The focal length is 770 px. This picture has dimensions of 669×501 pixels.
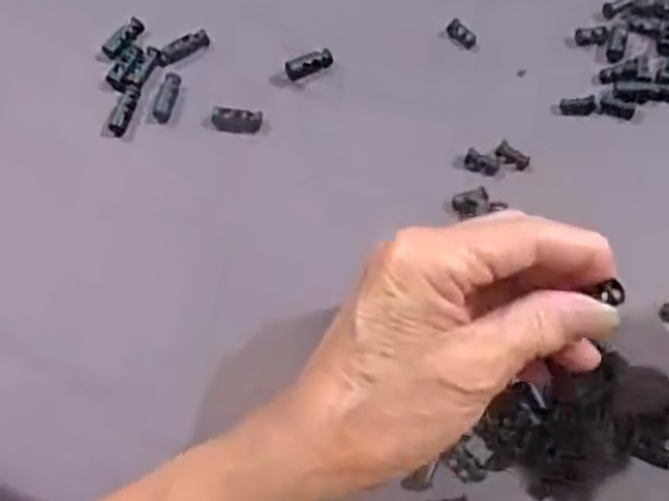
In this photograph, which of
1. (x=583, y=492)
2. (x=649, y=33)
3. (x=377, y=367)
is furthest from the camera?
(x=649, y=33)

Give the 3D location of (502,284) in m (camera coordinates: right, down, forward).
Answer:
(0.063, 0.013, 0.287)

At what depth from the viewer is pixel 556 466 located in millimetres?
299

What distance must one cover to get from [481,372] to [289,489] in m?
0.071

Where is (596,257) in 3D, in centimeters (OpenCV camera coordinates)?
(8.8, 0.2, 25.7)

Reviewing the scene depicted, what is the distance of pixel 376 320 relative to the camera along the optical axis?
0.246 metres

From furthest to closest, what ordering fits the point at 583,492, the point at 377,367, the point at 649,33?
the point at 649,33
the point at 583,492
the point at 377,367

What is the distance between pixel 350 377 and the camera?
0.799 feet

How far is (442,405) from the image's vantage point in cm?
24.4

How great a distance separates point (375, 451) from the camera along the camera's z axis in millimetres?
240

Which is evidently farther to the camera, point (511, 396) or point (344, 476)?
point (511, 396)

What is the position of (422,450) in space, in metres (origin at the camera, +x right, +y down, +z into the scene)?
(0.028, 0.063, 0.242)

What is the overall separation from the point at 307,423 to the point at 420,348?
4.3 centimetres

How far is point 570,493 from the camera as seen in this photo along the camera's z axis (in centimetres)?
29.6

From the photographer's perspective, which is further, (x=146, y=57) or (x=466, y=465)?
(x=146, y=57)

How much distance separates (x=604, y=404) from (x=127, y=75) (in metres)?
0.275

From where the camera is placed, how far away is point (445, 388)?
24.4 centimetres

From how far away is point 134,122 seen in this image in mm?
386

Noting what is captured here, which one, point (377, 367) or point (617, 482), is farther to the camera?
point (617, 482)

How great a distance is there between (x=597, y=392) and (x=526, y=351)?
0.069 m

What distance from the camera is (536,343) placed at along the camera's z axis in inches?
10.22

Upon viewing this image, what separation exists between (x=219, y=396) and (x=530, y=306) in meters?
0.143
